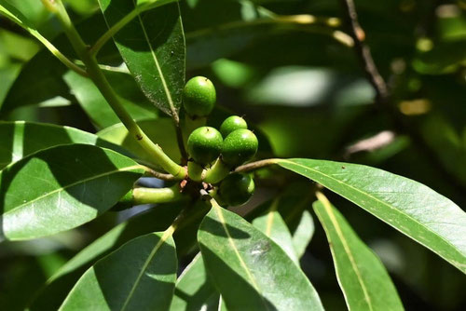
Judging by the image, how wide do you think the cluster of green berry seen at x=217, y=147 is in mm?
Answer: ~21 mm.
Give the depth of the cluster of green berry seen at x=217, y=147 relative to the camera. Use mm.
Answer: ~297 mm.
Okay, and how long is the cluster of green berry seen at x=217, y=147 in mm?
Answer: ~40 mm.
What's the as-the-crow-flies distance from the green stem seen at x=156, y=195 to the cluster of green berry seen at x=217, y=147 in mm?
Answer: ~33 mm.
